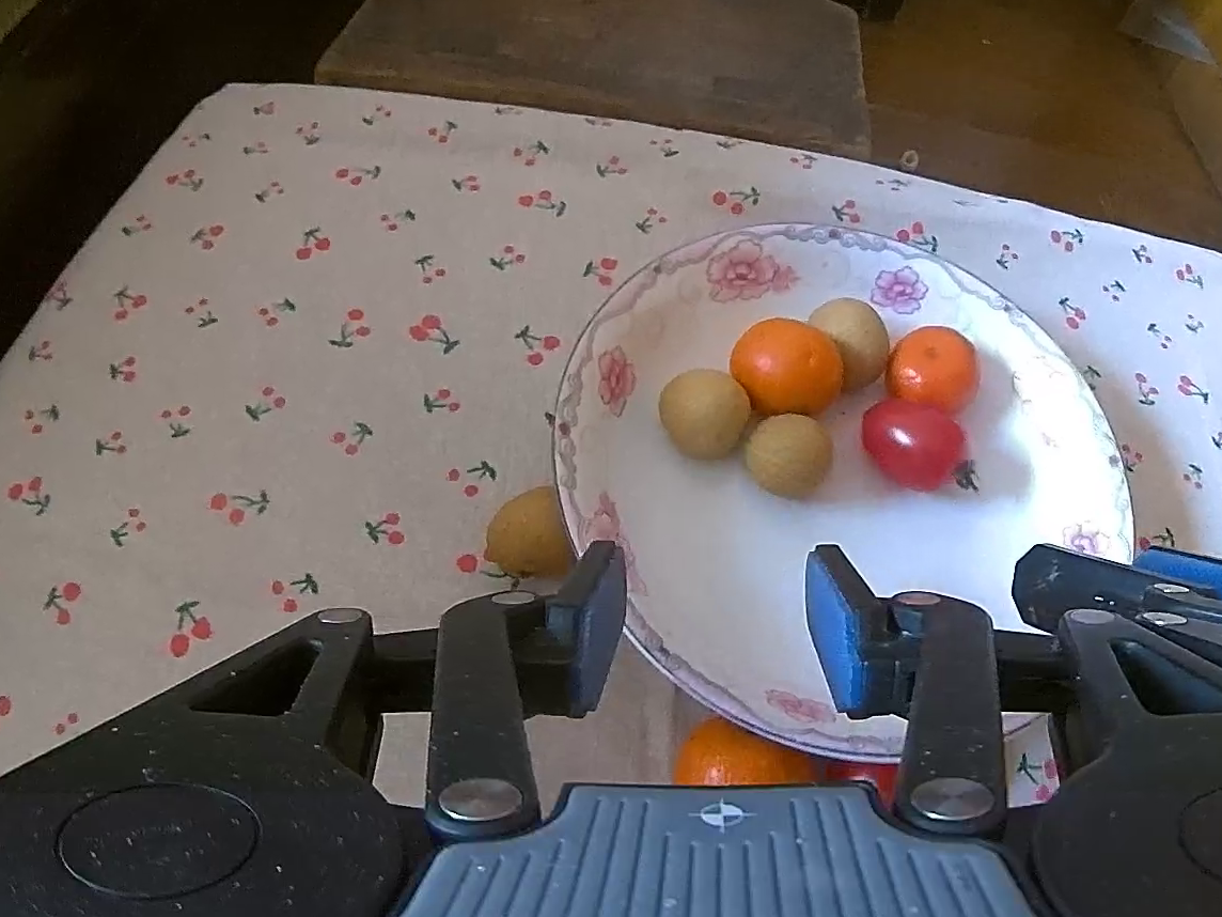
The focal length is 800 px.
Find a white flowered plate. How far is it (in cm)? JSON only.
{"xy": [714, 550], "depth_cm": 23.0}
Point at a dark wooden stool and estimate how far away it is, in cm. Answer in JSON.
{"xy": [470, 19], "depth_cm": 36.8}
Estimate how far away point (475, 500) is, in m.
0.23
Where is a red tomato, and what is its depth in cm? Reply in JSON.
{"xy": [915, 445], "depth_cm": 24.0}
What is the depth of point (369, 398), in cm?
24.1
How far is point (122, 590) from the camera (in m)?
0.18
